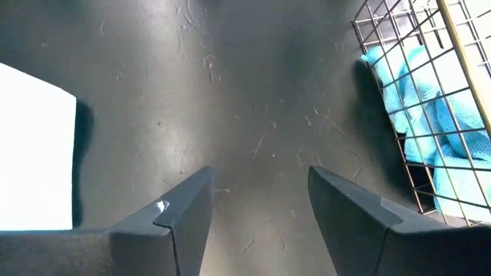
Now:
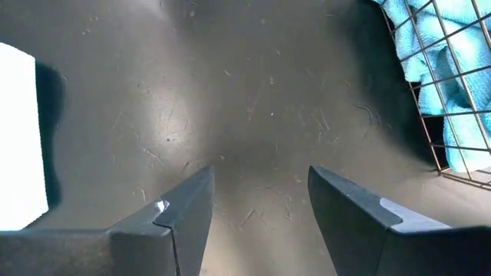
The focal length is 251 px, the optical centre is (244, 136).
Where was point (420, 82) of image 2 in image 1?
[405, 134]
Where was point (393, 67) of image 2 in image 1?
[381, 120]
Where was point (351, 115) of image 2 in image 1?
[344, 159]
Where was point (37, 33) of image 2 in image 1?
[79, 75]
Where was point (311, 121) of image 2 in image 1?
[308, 163]
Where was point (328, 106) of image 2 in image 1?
[323, 151]
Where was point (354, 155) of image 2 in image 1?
hidden
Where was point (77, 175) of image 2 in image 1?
[100, 199]
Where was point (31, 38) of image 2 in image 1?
[74, 79]
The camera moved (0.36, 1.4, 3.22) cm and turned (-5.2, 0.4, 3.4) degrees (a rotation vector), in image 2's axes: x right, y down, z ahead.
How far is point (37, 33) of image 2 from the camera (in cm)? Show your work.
Match in image 1: (79, 75)
Lens distortion: small
With the camera's turn undone = (79, 75) rotated by (5.2, -0.4, -3.4) degrees = (68, 60)
Parallax in x = 68 − 37 = 31 px
Pixels from centre = 68 − 244 = -176 px
Depth = (focal length × move right − pixels from centre × move ahead) ÷ parallax = (251 × 0.36 − (-176) × 3.22) ÷ 31 = (90.36 − (-566.72)) ÷ 31 = 657.08 ÷ 31 = 21.2 cm
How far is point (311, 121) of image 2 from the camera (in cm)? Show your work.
Match in image 1: (308, 163)
Lens distortion: small
With the camera's turn undone = (308, 163) rotated by (5.2, -0.4, -3.4) degrees = (307, 136)
Parallax in y = 136 − 121 = 15 px
Pixels from centre = 136 − 136 = 0 px
Depth = (focal length × move down − pixels from centre × move ahead) ÷ parallax = (251 × 1.4 − 0 × 3.22) ÷ 15 = (351.4 − 0) ÷ 15 = 351.4 ÷ 15 = 23.4 cm
